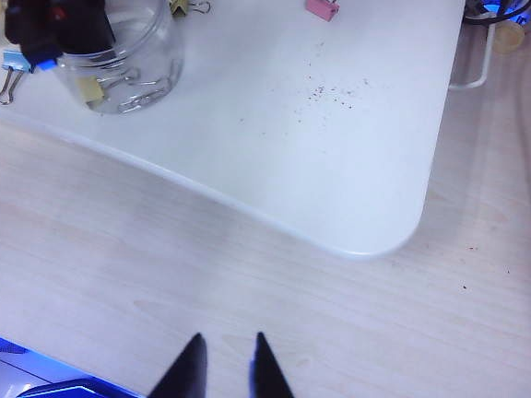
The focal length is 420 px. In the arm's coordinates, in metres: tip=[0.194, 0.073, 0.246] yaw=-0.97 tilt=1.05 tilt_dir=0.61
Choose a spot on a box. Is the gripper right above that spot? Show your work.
Box: at (147, 43)
Where the gripper would land: (265, 383)
Error right in the picture ≈ -0.092 m
Error up in the picture ≈ 0.225 m
Picture right, in the arm's axes = (cos(yaw), sin(yaw)) = (cos(-0.97), sin(-0.97)) = (0.565, -0.825)
Picture up, in the arm's axes = (-sin(yaw), cos(yaw)) = (0.825, 0.565)
Move = error right × picture right + error up × picture up = -0.092 × (0.565, -0.825) + 0.225 × (0.825, 0.565) = (0.134, 0.203) m
Goal = tip + move = (0.194, 0.073) + (0.134, 0.203) = (0.328, 0.276) m
Distance to move = √(0.134² + 0.203²) = 0.243 m
Lined up (within 0.02 m)? 0.243 ≥ 0.02, so no
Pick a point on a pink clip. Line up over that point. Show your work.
Pink clip: at (326, 4)
Where the gripper would land: (265, 383)
Error right in the picture ≈ 0.049 m
Error up in the picture ≈ 0.296 m
Picture right, in the arm's axes = (cos(yaw), sin(yaw)) = (cos(-0.97), sin(-0.97)) = (0.565, -0.825)
Picture up, in the arm's axes = (-sin(yaw), cos(yaw)) = (0.825, 0.565)
Move = error right × picture right + error up × picture up = 0.049 × (0.565, -0.825) + 0.296 × (0.825, 0.565) = (0.272, 0.127) m
Goal = tip + move = (0.194, 0.073) + (0.272, 0.127) = (0.466, 0.200) m
Distance to move = √(0.272² + 0.127²) = 0.300 m
Lined up to begin with (within 0.02 m)? 0.300 ≥ 0.02, so no
